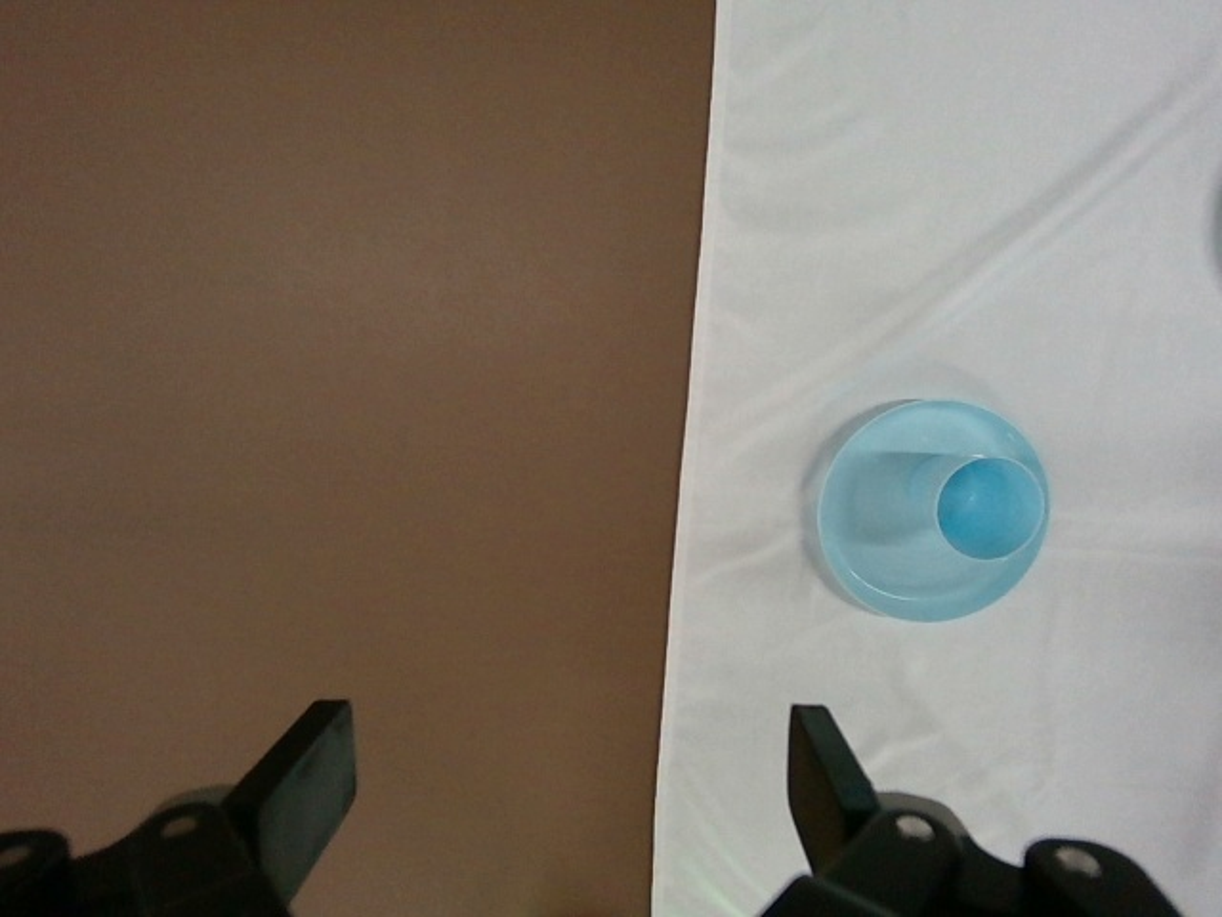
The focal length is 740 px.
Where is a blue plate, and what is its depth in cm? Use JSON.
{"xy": [909, 577], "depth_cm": 61.9}
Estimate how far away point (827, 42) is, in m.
0.558
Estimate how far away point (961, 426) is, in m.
0.597
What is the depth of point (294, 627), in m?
0.654
